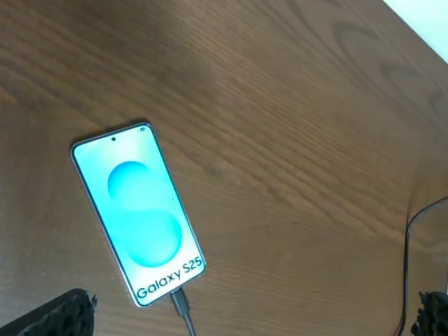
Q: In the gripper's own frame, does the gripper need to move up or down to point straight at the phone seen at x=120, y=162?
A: down
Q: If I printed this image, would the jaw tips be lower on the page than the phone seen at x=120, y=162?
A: yes
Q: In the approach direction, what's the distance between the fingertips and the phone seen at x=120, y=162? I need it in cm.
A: 20.2
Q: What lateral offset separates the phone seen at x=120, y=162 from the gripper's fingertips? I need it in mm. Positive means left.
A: 110
